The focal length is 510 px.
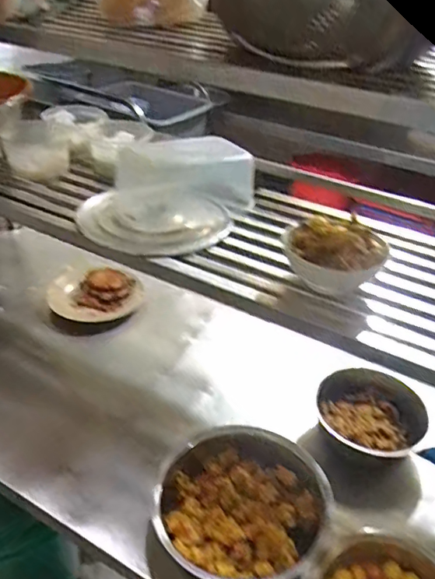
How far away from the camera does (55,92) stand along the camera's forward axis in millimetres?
1771

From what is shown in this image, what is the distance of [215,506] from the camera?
0.728m

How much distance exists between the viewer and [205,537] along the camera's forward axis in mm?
693

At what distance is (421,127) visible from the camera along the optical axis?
6.474 ft

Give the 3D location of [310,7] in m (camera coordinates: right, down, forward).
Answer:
(0.102, -0.311, 0.565)

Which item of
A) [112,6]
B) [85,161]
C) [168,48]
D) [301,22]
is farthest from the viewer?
[85,161]

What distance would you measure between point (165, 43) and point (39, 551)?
1.159m

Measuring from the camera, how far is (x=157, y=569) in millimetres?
696

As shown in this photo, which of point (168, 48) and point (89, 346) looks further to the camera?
point (89, 346)

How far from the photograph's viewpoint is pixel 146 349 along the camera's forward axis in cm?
112.7

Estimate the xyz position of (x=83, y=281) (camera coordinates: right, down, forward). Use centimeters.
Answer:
(-31.2, -1.8, 119.2)

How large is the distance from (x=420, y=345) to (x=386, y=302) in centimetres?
7.2

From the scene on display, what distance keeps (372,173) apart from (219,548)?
6.167 ft

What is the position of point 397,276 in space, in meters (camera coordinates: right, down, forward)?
(0.242, -0.017, 0.679)

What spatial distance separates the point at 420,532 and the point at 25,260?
1056 mm

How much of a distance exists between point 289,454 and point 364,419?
0.174 meters

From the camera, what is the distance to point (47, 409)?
3.522 ft

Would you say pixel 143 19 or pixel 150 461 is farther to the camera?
pixel 150 461

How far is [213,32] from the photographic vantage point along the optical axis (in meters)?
0.805

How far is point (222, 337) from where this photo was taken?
3.862 ft

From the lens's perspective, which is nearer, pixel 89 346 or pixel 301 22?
pixel 301 22

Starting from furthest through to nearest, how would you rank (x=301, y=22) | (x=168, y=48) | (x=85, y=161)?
1. (x=85, y=161)
2. (x=168, y=48)
3. (x=301, y=22)

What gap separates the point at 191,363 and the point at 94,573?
631mm
